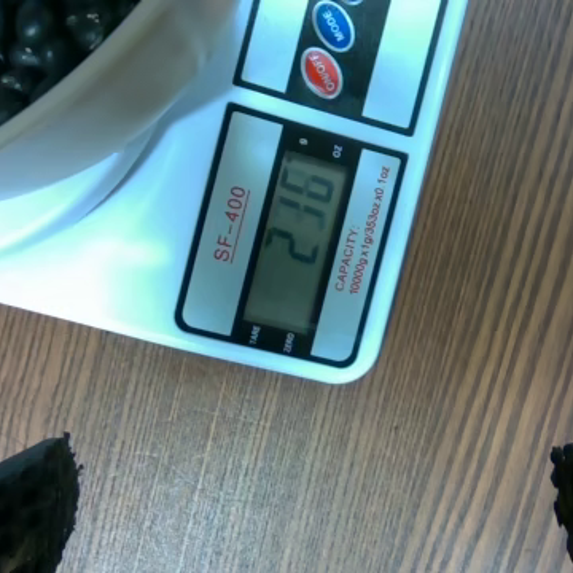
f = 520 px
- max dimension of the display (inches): 2.0
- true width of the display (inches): 0.8
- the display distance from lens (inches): 6.1
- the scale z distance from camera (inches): 6.0
